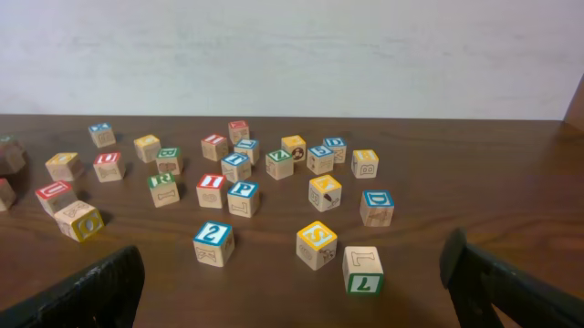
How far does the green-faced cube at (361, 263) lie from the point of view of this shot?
Approximately 258 mm
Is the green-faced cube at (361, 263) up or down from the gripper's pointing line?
Down
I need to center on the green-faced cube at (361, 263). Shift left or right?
Right
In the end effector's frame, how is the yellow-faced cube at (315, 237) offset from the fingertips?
Right by 24 mm, down by 110 mm, forward by 155 mm
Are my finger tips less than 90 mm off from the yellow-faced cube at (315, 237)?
No
